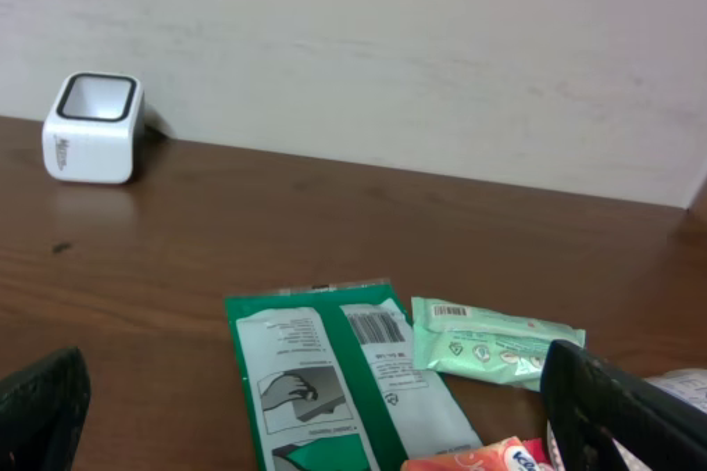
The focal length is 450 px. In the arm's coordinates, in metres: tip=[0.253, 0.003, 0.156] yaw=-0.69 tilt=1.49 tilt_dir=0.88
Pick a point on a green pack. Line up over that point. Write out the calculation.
Green pack: pixel (353, 413)
Going straight down, the gripper lands: below the picture
Gap right in the picture ~ 0.042 m
Gap up in the picture ~ 0.110 m
Picture right, in the arm's axes = (cos(yaw), sin(yaw)) = (cos(-0.69), sin(-0.69)) = (0.771, -0.637)
Picture up, in the arm's axes = (-sin(yaw), cos(yaw)) = (0.637, 0.771)
Move = gap right * picture right + gap up * picture up = 0.042 * (0.771, -0.637) + 0.110 * (0.637, 0.771) = (0.102, 0.058) m
Goal = tip + move = (0.253, 0.003) + (0.102, 0.058) = (0.355, 0.061) m
Length of the move = sqrt(0.102**2 + 0.058**2) = 0.117 m
Lined up before the move (within 0.02 m)? 0.117 >= 0.02, so no
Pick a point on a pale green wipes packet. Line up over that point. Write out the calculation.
Pale green wipes packet: pixel (475, 343)
Going straight down, the gripper lands: below the picture
Gap right in the picture ~ 0.131 m
Gap up in the picture ~ 0.168 m
Picture right, in the arm's axes = (cos(yaw), sin(yaw)) = (cos(-0.69), sin(-0.69)) = (0.771, -0.637)
Picture up, in the arm's axes = (-sin(yaw), cos(yaw)) = (0.637, 0.771)
Move = gap right * picture right + gap up * picture up = 0.131 * (0.771, -0.637) + 0.168 * (0.637, 0.771) = (0.208, 0.046) m
Goal = tip + move = (0.253, 0.003) + (0.208, 0.046) = (0.461, 0.049) m
Length of the move = sqrt(0.208**2 + 0.046**2) = 0.213 m
Lined up before the move (within 0.02 m)? 0.213 >= 0.02, so no
